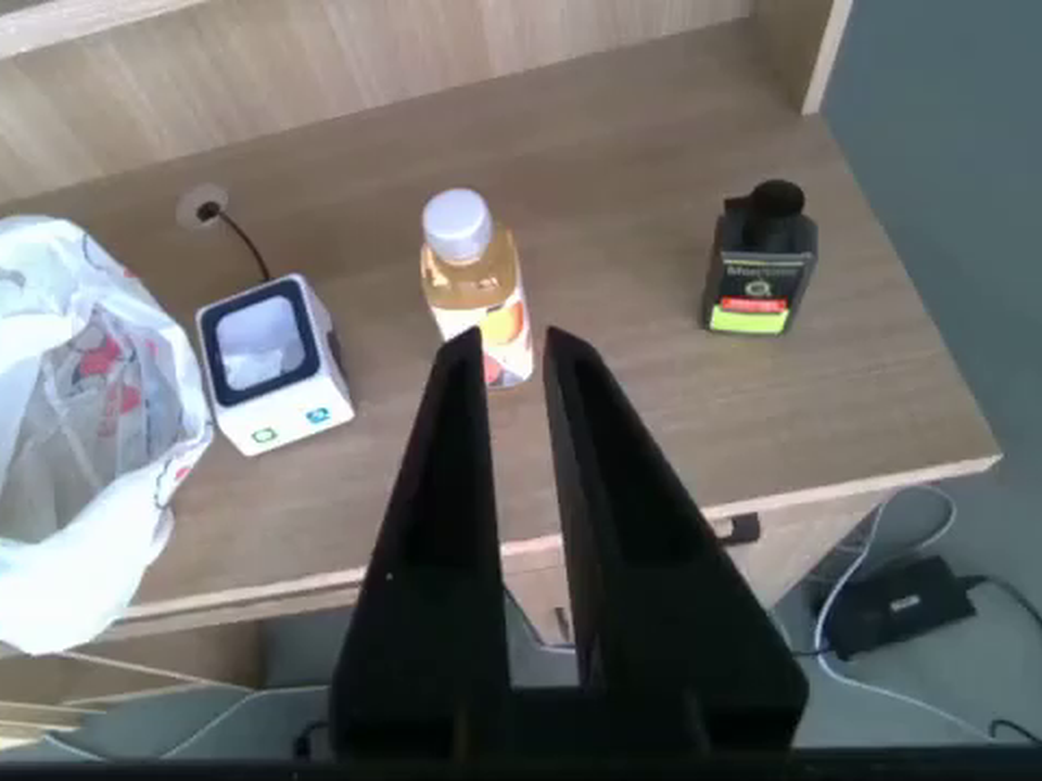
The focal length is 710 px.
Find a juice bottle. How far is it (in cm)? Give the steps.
Position in the image: (472, 274)
Edge pixels: (425, 297), (522, 280)
Size in the image = √((522 - 425)² + (297 - 280)²) = 98 px
Physical size ≈ 6.4 cm
Depth = focal length × physical size / size in the image = 710 × 6.4 / 98 = 46.4 cm
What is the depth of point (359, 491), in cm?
55.1
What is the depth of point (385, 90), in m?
0.689
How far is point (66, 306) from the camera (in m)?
0.621
